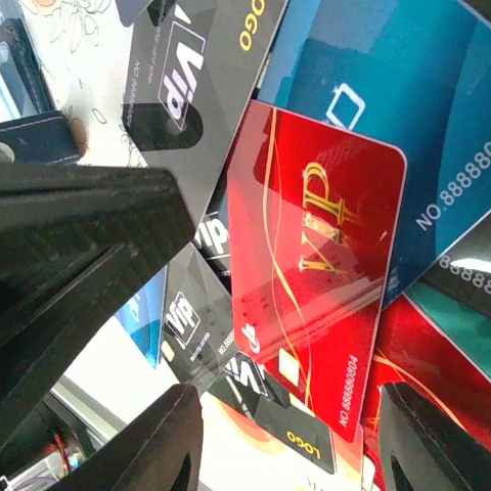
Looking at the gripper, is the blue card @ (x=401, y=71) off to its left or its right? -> right
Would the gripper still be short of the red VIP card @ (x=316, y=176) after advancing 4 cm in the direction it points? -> no
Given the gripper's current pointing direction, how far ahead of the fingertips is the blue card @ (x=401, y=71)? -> about 0.6 cm
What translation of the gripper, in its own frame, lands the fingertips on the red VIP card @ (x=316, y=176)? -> right: 0.4 cm, up: 4.5 cm, forward: 2.1 cm
